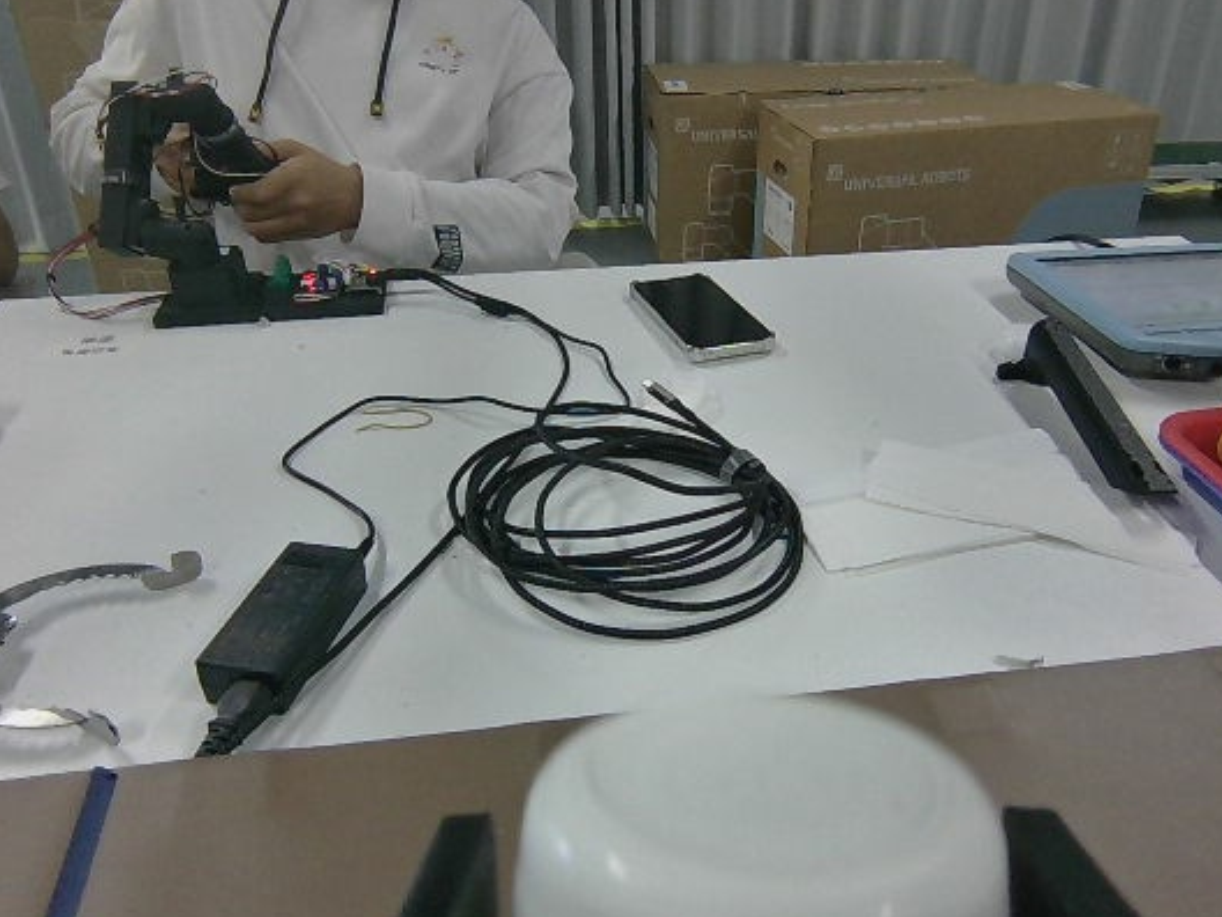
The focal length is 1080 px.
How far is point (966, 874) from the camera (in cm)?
13.7
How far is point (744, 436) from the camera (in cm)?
78.2
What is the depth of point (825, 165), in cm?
246.4
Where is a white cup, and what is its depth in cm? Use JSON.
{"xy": [755, 860], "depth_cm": 13.7}
